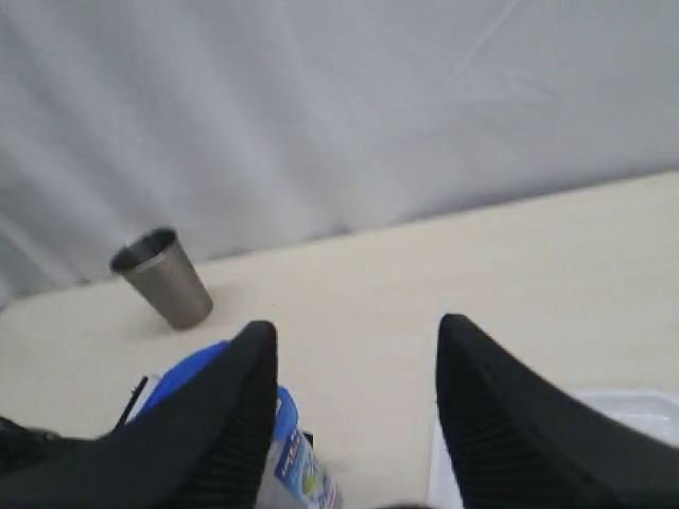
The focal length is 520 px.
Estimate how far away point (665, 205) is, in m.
0.564
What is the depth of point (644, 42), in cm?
54.1
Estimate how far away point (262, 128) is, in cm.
66.2
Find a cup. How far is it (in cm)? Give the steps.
Position in the image: (154, 264)
Opposite edges: (137, 239), (184, 328)
Size in the image = √((184 − 137)² + (328 − 239)²) = 101 px
Actual size ≈ 12.6 cm
Distance from the camera = focal length × actual size ÷ size in the image = 520 × 12.6 ÷ 101 = 64.9 cm
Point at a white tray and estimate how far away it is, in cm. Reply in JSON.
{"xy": [649, 413], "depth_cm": 40.2}
